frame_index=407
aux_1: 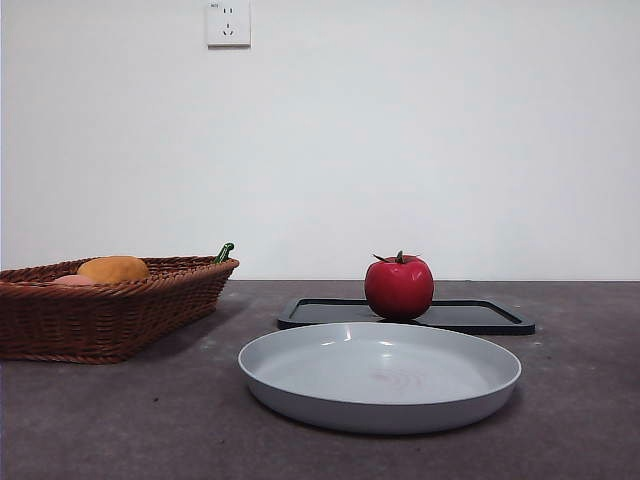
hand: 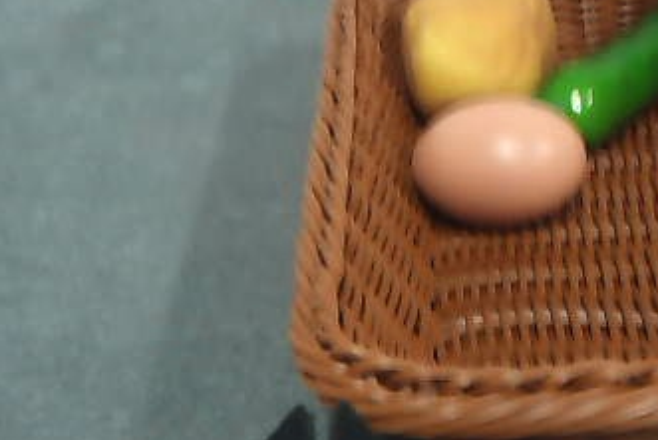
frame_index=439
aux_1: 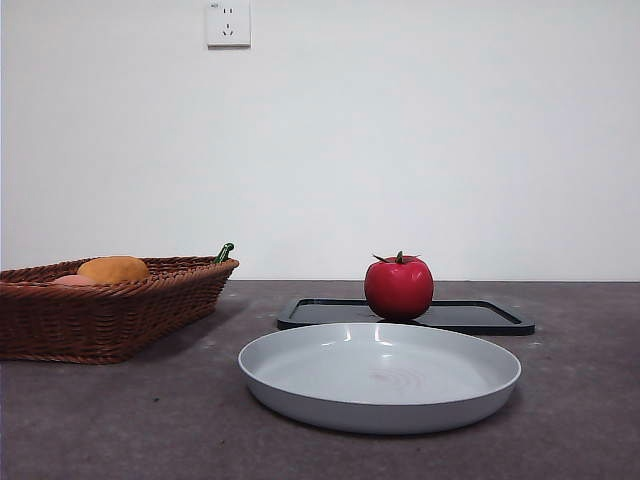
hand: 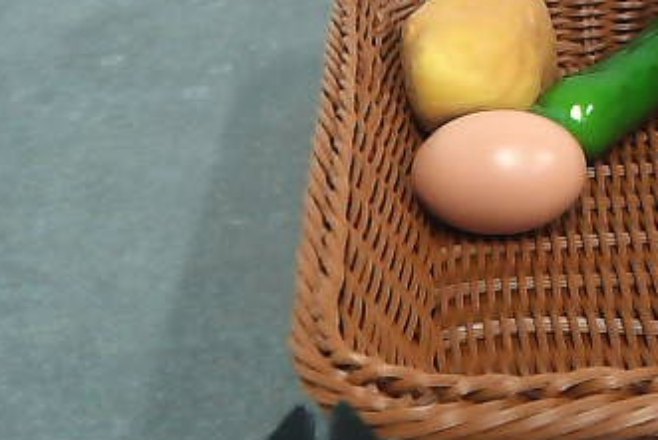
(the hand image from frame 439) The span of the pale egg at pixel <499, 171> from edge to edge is 5.9cm.
